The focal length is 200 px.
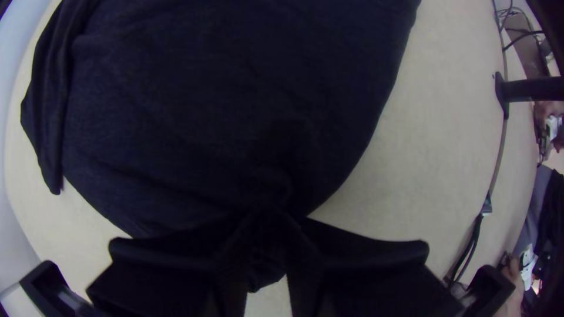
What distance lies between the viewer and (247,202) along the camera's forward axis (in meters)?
0.127

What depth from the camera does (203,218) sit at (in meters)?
0.131

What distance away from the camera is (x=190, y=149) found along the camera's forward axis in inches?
5.01

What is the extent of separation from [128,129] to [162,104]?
36mm

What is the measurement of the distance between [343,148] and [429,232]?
119 mm

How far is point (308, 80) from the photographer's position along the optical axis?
12.2cm

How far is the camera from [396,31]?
113mm

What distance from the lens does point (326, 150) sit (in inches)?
4.91

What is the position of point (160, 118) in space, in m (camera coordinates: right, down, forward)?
(-0.075, -0.030, 0.126)

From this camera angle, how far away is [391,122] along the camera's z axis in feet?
0.394

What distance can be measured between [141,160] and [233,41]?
10.7 cm

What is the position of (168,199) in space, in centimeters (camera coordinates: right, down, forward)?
(-7.1, 2.6, 13.2)

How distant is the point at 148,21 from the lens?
0.380 ft

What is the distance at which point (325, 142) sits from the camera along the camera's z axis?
0.408 ft

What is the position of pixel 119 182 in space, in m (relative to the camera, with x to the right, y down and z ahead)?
(-0.119, 0.016, 0.131)

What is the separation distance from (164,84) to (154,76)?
0.040 feet

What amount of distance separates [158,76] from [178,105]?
30 millimetres

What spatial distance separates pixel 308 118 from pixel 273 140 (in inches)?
1.01
